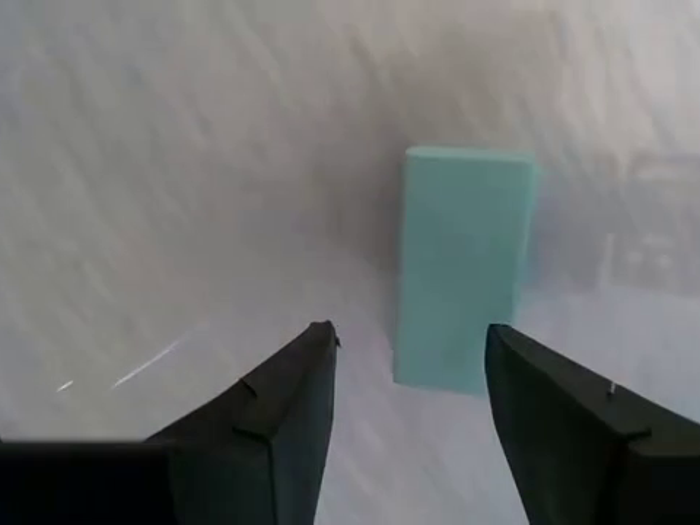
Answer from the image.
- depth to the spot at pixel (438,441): 0.158 m.
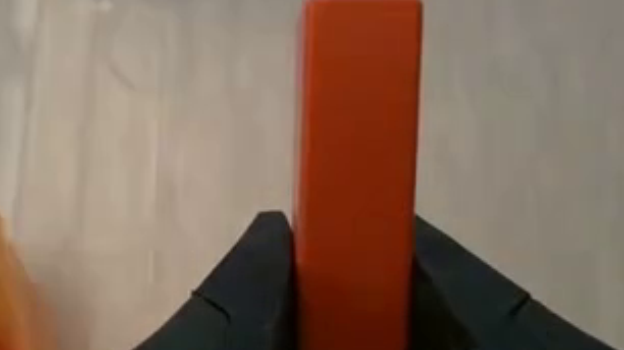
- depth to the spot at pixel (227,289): 0.077 m.
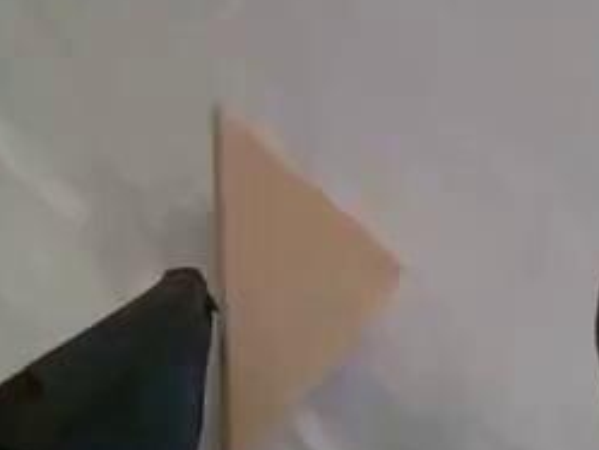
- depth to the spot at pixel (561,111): 0.189 m.
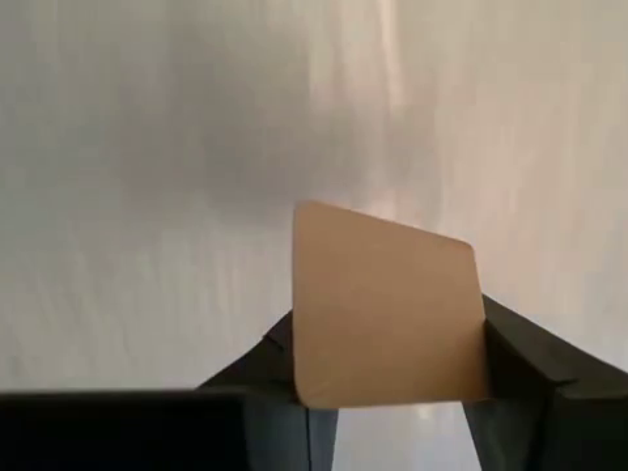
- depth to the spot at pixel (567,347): 0.067 m.
